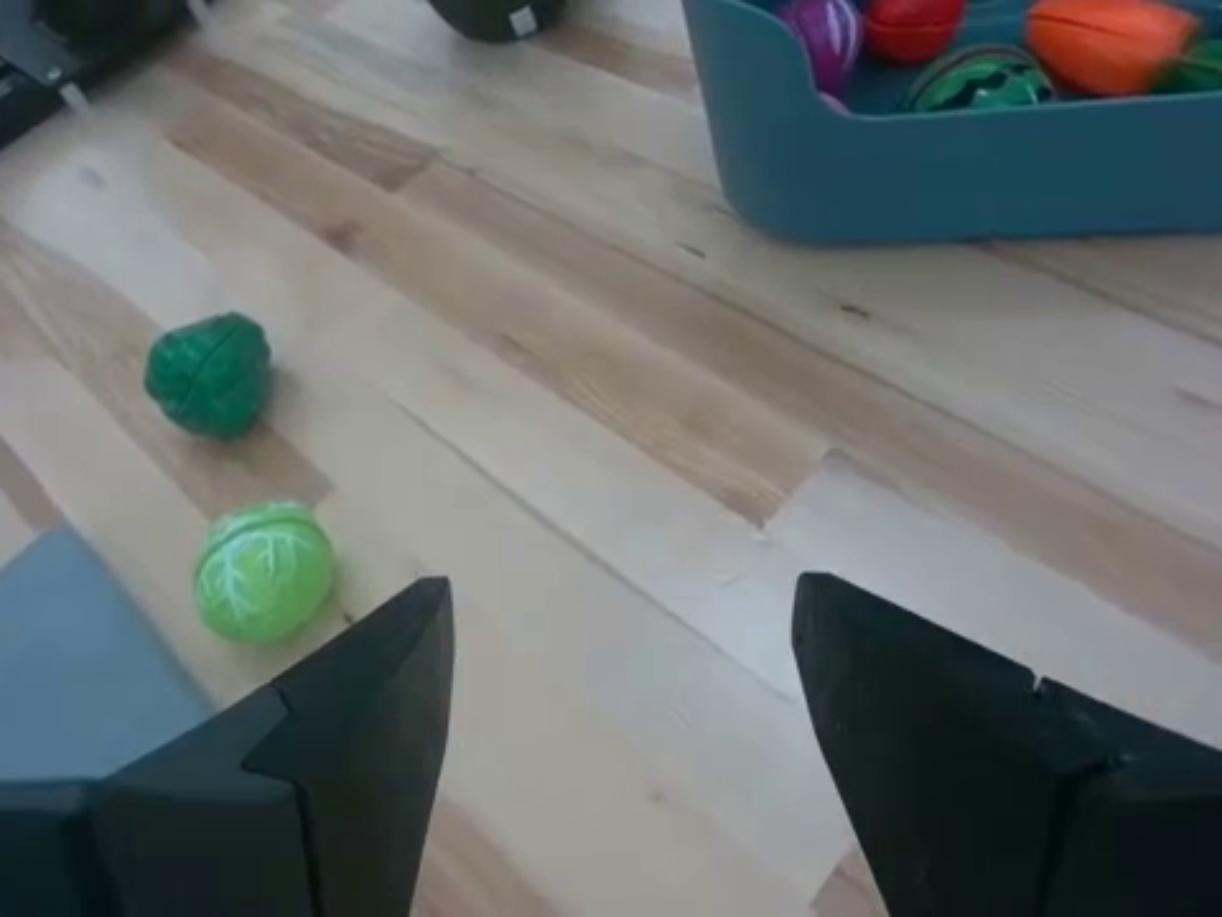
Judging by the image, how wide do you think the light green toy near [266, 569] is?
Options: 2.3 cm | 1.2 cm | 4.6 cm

4.6 cm

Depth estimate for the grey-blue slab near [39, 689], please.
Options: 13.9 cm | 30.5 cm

30.5 cm

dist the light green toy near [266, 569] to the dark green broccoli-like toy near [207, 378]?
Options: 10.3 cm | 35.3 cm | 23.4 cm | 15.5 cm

10.3 cm

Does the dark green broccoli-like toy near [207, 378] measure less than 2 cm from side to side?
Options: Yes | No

No

